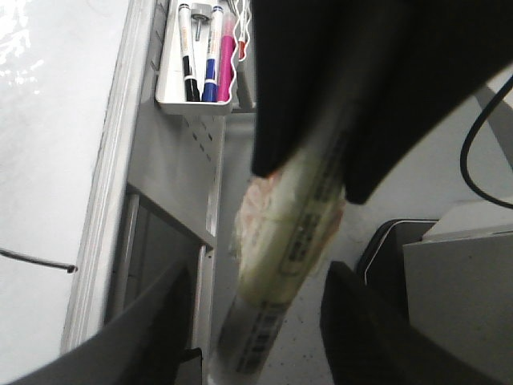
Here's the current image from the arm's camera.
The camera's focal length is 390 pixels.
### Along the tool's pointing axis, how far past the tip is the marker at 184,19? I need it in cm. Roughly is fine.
Something like 43 cm.

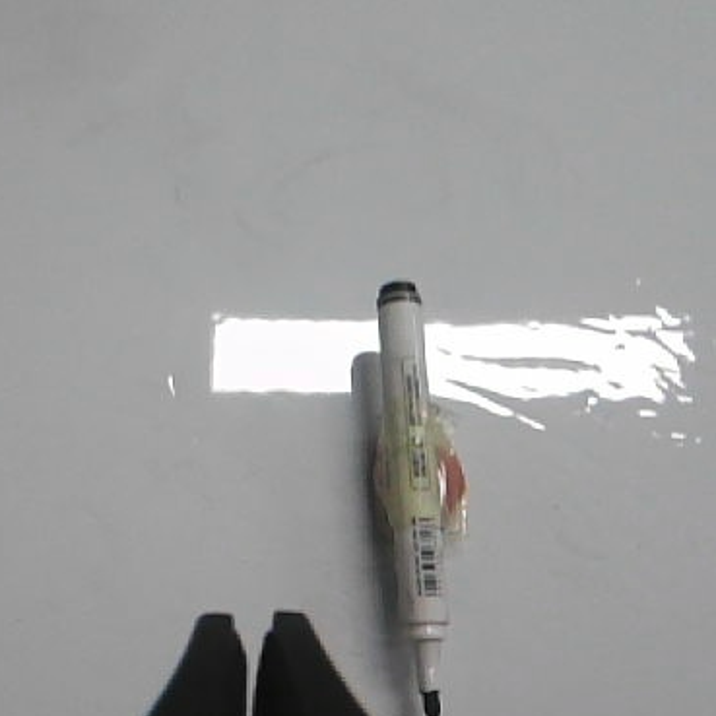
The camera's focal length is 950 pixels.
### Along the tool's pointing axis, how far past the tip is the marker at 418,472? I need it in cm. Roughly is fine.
Something like 18 cm.

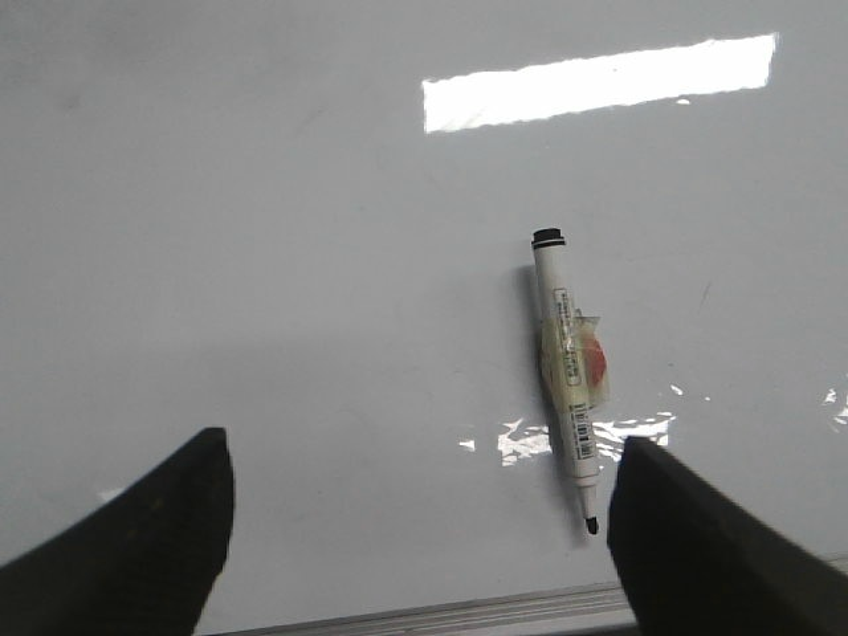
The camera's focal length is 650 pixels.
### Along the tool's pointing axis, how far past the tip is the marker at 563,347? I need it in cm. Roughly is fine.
Something like 17 cm.

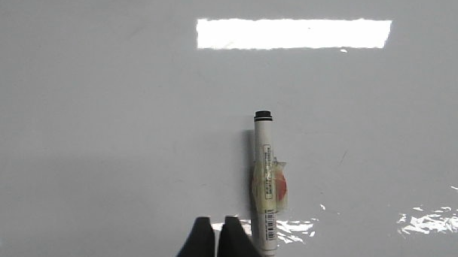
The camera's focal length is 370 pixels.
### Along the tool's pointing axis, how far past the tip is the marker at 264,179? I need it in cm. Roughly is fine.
Something like 17 cm.

